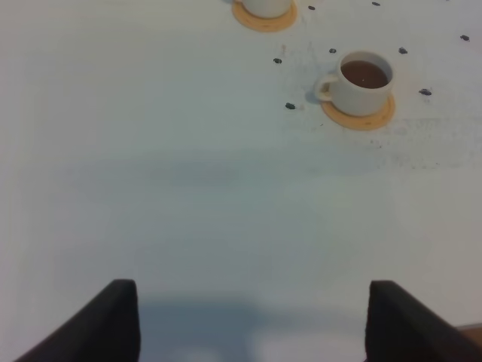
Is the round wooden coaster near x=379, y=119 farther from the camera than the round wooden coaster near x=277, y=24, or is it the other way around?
The farther one is the round wooden coaster near x=277, y=24.
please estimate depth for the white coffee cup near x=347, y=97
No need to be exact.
It's about 41cm away.
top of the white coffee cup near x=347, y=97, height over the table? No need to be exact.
It reaches 4cm.
